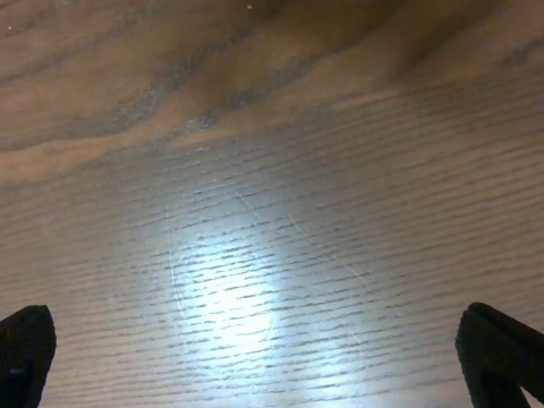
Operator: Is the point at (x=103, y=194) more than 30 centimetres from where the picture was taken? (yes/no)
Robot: No.
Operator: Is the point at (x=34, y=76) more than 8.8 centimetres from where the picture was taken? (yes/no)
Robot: Yes.
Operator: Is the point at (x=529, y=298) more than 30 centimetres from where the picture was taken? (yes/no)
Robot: No.
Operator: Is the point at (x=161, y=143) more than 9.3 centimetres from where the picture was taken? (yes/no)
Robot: Yes.
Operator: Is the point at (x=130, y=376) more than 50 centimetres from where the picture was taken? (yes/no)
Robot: No.
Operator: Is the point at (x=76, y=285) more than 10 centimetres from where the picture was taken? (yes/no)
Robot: Yes.
